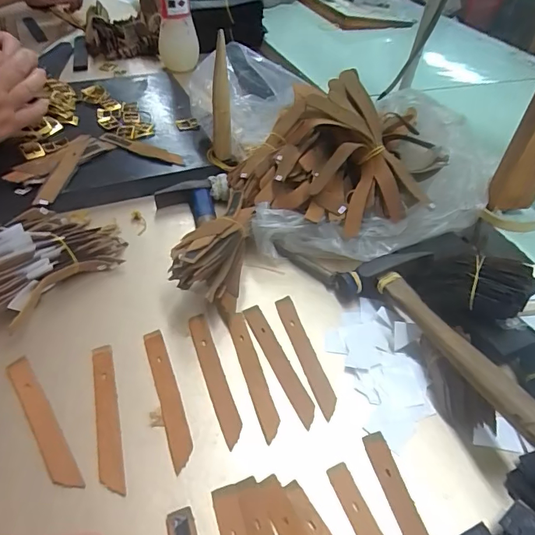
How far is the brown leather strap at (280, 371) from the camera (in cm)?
38.7
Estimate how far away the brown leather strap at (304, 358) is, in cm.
39.7
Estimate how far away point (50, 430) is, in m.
0.33
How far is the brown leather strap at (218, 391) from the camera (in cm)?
37.2
